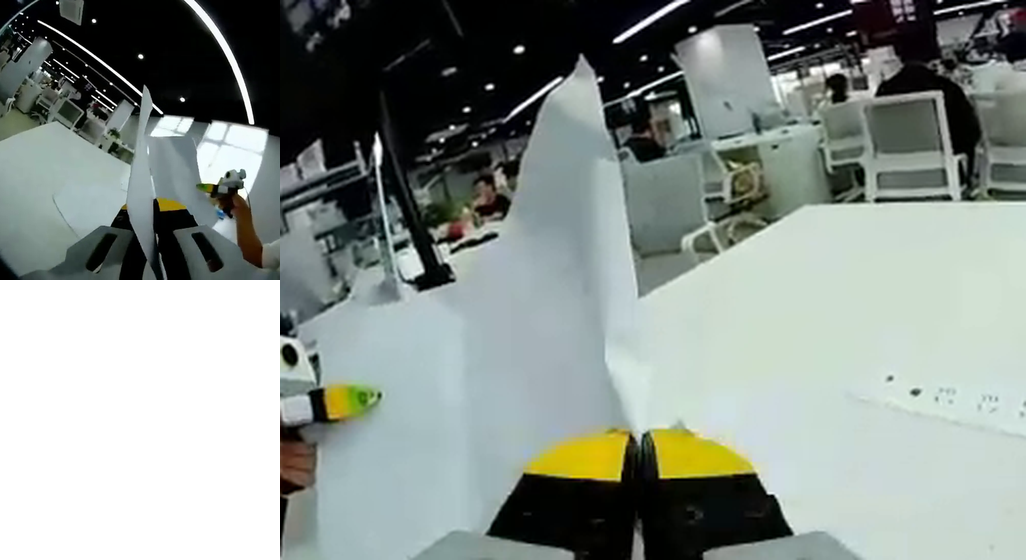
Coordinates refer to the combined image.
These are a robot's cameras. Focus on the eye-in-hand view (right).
Is the spot at column 792, row 286 nearer than 1.3 m to the camera or not?
Yes.
Given 0.89 m, is the spot at column 978, row 97 nearer the camera than that?
No.
Tell me if the spot at column 771, row 115 is nearer to the camera than 2 m.
No.
In three-dimensional space, how far apart are the spot at column 824, row 258 and the spot at column 724, row 121 in m?
5.32
Do you think the spot at column 981, row 131 or the spot at column 724, row 121 is closer to the camera?
spot at column 981, row 131
Is the spot at column 757, row 430 more than 0.2 m from where the picture was taken?
Yes.
